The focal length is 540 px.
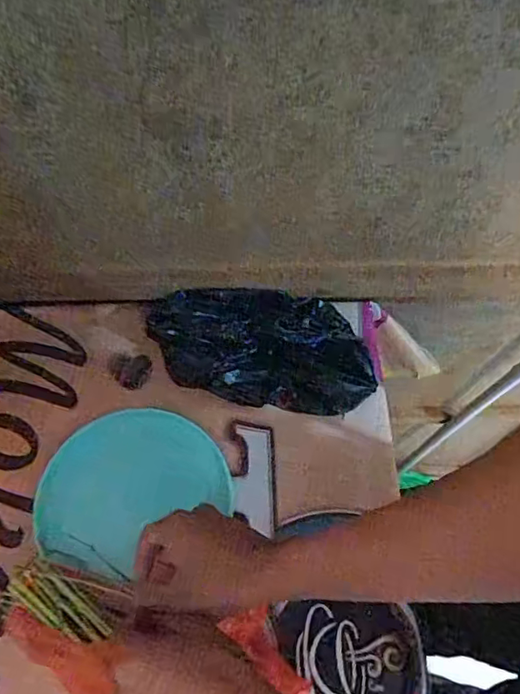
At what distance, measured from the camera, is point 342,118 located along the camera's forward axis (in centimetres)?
43.3

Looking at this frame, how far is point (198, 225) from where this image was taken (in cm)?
54.8

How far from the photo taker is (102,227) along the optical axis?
0.553 m

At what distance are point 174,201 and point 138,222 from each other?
4.9 cm

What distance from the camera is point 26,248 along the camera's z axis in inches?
22.36

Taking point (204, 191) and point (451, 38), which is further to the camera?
point (204, 191)

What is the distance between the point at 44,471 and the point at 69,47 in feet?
1.275

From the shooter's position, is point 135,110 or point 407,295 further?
point 407,295

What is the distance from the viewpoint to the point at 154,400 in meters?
0.584

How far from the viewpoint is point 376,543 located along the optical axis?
0.336 m

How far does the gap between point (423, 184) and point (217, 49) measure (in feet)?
0.727

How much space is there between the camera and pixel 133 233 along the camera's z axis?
559mm

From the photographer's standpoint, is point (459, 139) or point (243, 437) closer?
point (459, 139)

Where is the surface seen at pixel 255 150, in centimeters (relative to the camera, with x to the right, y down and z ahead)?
(-0.4, -16.9, 46.2)

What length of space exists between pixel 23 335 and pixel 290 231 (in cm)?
33.2

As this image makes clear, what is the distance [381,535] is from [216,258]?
351 mm

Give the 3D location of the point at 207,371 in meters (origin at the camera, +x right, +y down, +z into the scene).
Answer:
(-0.056, 0.026, 0.579)

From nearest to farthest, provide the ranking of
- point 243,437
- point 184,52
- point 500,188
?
point 184,52 < point 500,188 < point 243,437

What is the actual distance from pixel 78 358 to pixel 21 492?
0.158 meters

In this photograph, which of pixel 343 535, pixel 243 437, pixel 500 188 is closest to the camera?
pixel 343 535

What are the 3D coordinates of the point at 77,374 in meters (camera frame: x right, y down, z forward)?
(-0.207, 0.031, 0.610)

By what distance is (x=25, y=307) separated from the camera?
2.064 ft

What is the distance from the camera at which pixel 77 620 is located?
1.482 ft
